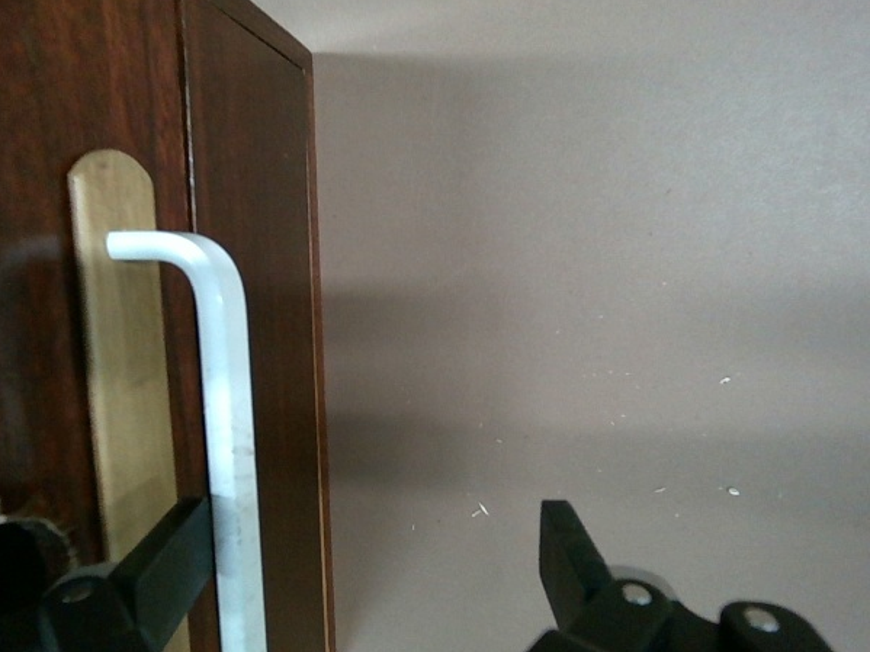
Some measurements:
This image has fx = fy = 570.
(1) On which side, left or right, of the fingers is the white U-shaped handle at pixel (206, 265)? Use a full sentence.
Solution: Relative to the gripper, the white U-shaped handle at pixel (206, 265) is on the left.
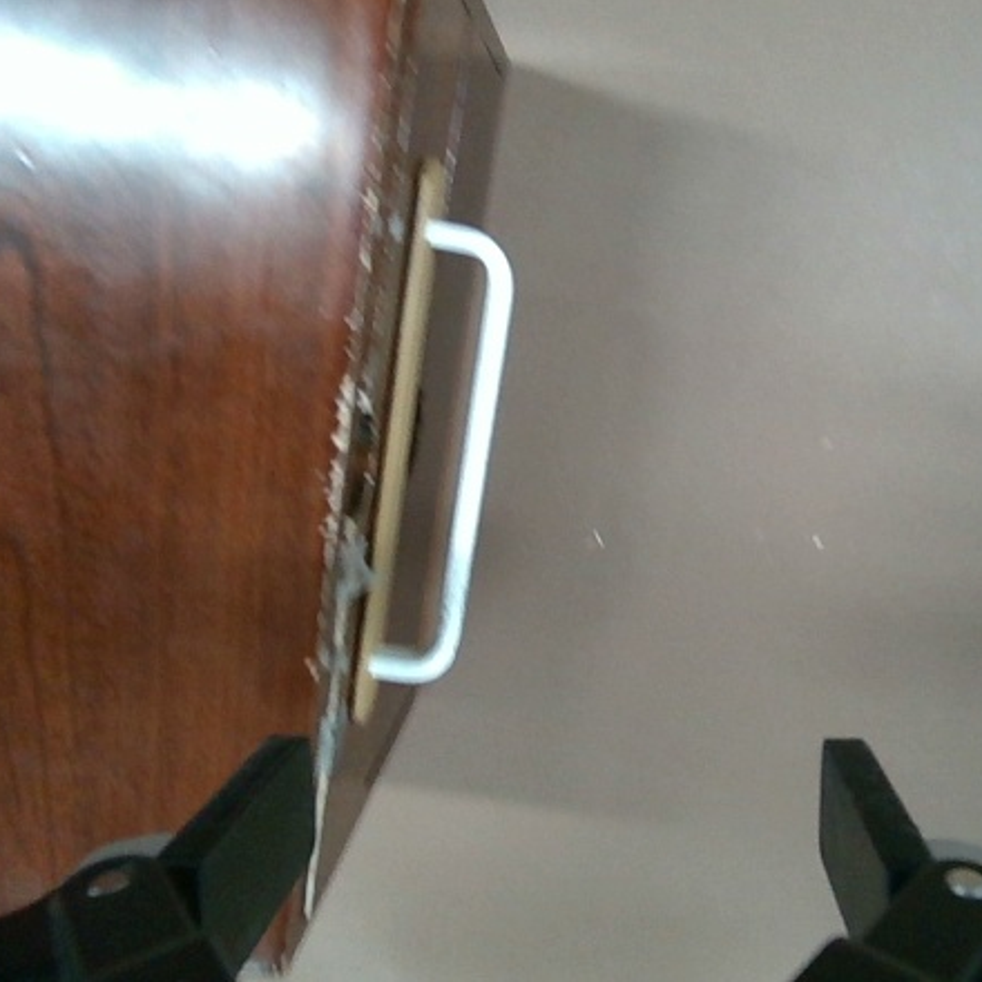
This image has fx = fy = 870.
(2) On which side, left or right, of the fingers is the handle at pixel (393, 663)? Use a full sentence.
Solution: Relative to the gripper, the handle at pixel (393, 663) is on the left.
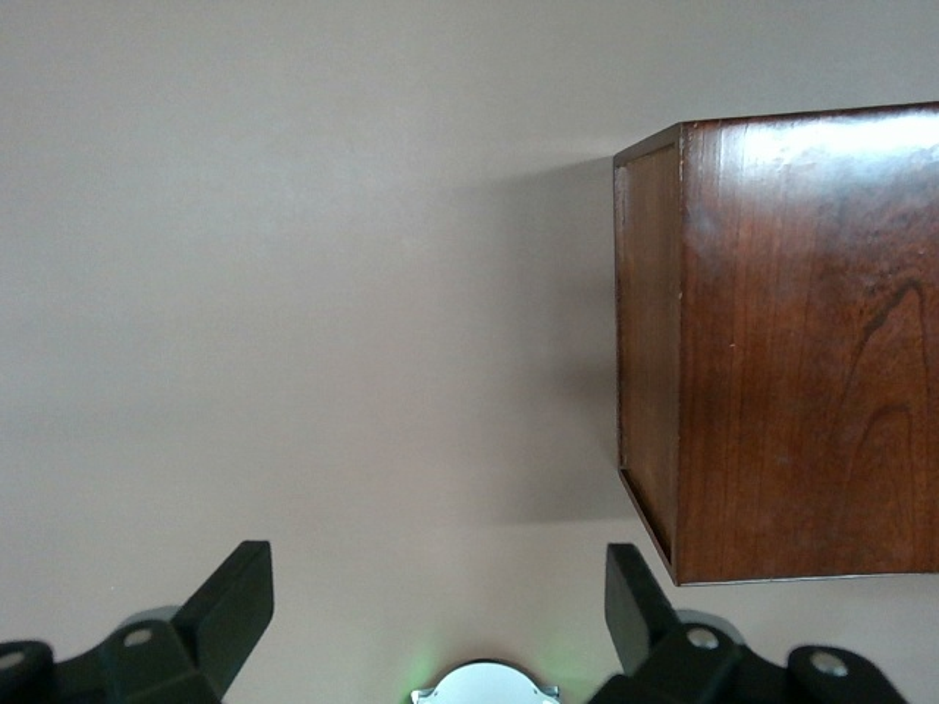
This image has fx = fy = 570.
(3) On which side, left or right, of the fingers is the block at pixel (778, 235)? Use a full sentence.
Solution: Relative to the gripper, the block at pixel (778, 235) is on the right.
